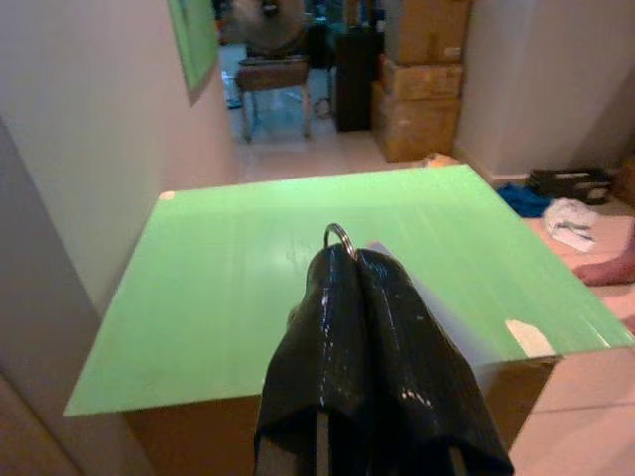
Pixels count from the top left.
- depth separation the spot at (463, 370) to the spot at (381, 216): 59.6 centimetres
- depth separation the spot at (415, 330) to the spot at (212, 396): 33.6 centimetres
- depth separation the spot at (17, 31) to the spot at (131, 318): 10.8 centimetres
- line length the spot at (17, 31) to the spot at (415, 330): 48.9 centimetres
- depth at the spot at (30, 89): 39.6 centimetres
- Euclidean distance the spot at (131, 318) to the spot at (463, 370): 50.5 centimetres
